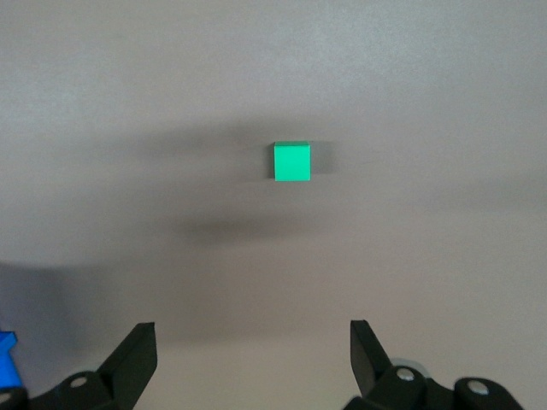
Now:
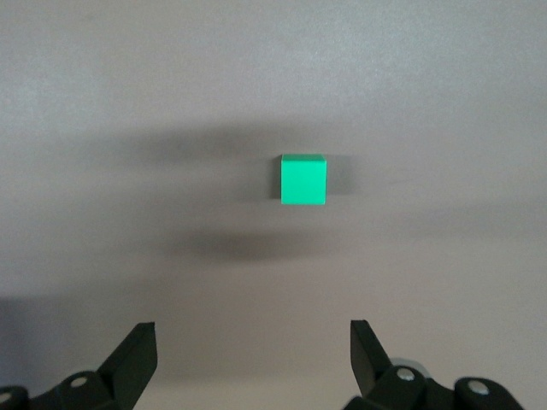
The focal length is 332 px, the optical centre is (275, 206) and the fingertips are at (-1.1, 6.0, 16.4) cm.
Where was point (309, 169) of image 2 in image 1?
[297, 152]
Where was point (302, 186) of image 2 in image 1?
[291, 166]
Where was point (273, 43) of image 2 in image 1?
[266, 52]
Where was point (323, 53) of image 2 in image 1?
[306, 59]
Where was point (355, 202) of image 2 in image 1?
[337, 179]
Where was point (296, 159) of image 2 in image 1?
[286, 145]
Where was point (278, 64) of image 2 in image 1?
[270, 69]
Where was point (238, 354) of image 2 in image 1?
[244, 316]
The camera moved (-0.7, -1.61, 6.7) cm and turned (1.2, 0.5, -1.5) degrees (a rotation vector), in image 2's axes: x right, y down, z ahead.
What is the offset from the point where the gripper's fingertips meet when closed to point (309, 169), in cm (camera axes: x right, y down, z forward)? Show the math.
Same point in image 1: (297, 152)
Lens distortion: small
Corrected for the turn = (297, 152) rotated by (-1.2, -0.5, 1.5) degrees = (295, 160)
Shift in x = 295 − 309 = -14 px
Pixels from centre = 295 − 275 = 20 px
Depth = (focal length × move right − pixels from centre × move ahead) ÷ shift = (332 × (-0.7) − 20 × 6.7) ÷ (-14) = (-232.4 − 134) ÷ (-14) = -366.4 ÷ (-14) = 26.2 cm
Right of the camera = (x − centre x) × depth ÷ focal length = (309 − 275) × 26.2 ÷ 332 = 2.7 cm
Down from the camera = (y − centre y) × depth ÷ focal length = (169 − 206) × 26.2 ÷ 332 = -2.9 cm
Offset = (right, down, depth) − fingertips = (2.7, -2.9, 26.2) − (-1.1, 6.0, 16.4) = (3.8, -8.9, 9.8) cm
If I closed now, would that point be between the fingertips? no
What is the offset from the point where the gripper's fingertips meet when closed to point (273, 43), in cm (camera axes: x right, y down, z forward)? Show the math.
Same point in image 1: (266, 52)
Lens distortion: small
Corrected for the turn = (266, 52) rotated by (-1.2, -0.5, 1.5) degrees = (267, 60)
Shift in y = 60 − 43 = 17 px
Pixels from centre = 60 − 206 = -146 px
Depth = (focal length × move down − pixels from centre × move ahead) ÷ shift = (332 × (-1.61) − (-146) × 6.7) ÷ 17 = (-534.52 − (-978.2)) ÷ 17 = 443.68 ÷ 17 = 26.1 cm
Right of the camera = (x − centre x) × depth ÷ focal length = (273 − 275) × 26.1 ÷ 332 = -0.2 cm
Down from the camera = (y − centre y) × depth ÷ focal length = (43 − 206) × 26.1 ÷ 332 = -12.8 cm
Offset = (right, down, depth) − fingertips = (-0.2, -12.8, 26.1) − (-1.1, 6.0, 16.4) = (0.9, -18.8, 9.7) cm
If I closed now, would that point be between the fingertips? no
